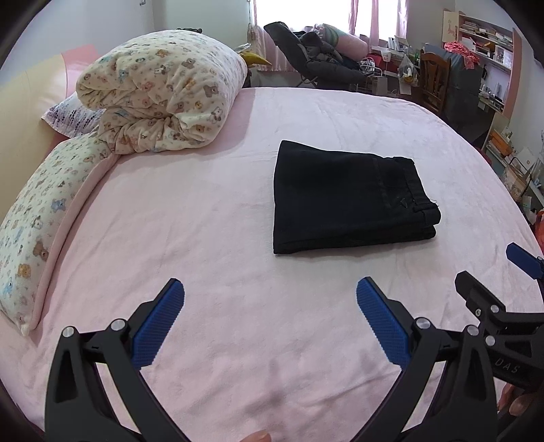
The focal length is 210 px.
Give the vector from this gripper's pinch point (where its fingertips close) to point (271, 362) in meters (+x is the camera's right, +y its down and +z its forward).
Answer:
(0.000, 0.125, 0.070)

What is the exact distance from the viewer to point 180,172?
0.431 m

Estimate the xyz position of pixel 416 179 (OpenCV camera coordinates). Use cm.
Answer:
(29.3, -8.8, 34.3)

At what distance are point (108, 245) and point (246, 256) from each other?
266 millimetres

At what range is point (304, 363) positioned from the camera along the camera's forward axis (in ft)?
0.649

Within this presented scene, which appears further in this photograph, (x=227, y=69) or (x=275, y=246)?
(x=227, y=69)

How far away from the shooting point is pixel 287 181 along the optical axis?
0.356 m

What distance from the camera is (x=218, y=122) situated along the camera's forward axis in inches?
17.30

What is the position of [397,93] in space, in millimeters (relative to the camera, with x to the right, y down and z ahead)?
(1176, -1203, 1410)

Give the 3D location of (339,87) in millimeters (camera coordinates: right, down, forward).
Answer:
(474, -934, 1177)

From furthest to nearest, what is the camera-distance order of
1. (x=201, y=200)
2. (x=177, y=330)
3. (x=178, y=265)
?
(x=201, y=200)
(x=178, y=265)
(x=177, y=330)

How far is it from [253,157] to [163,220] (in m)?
0.244

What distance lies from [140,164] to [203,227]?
0.312m

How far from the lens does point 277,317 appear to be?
0.238 m

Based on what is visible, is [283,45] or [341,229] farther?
[283,45]

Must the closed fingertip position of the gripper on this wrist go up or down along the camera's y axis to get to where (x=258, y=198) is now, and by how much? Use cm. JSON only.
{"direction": "up", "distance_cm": 7.8}

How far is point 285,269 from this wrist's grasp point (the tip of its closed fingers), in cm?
15.5

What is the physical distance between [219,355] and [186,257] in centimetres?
15.2

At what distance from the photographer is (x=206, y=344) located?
212mm

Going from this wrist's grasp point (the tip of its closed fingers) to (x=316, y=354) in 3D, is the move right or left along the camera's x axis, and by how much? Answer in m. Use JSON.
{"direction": "right", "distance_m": 0.053}

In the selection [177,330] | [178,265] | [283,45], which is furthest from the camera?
[283,45]

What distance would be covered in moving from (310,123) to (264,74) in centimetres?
153.5

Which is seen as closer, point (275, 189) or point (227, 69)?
point (275, 189)

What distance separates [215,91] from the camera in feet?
1.341

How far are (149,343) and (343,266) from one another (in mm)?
266

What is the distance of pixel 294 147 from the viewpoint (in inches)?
15.74

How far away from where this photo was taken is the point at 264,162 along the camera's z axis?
0.449 metres
